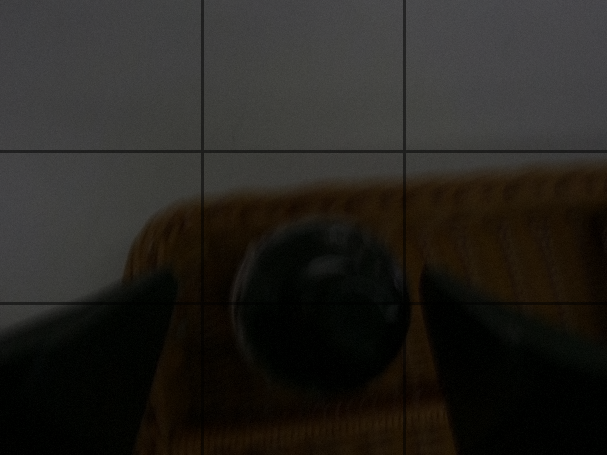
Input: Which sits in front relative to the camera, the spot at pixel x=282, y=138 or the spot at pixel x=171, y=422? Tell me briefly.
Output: That would be the spot at pixel x=171, y=422.
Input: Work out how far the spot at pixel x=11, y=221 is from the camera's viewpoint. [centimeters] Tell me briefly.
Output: The camera is 24.8 centimetres from the spot at pixel x=11, y=221.
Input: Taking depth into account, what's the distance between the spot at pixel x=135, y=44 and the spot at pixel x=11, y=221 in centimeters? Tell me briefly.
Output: 13.0 centimetres
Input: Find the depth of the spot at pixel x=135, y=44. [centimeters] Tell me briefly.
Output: About 27.6 centimetres from the camera.
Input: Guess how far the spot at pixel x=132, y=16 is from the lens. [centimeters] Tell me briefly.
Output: About 27.9 centimetres from the camera.
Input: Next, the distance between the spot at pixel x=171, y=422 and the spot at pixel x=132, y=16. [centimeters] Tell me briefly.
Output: 24.3 centimetres or so.
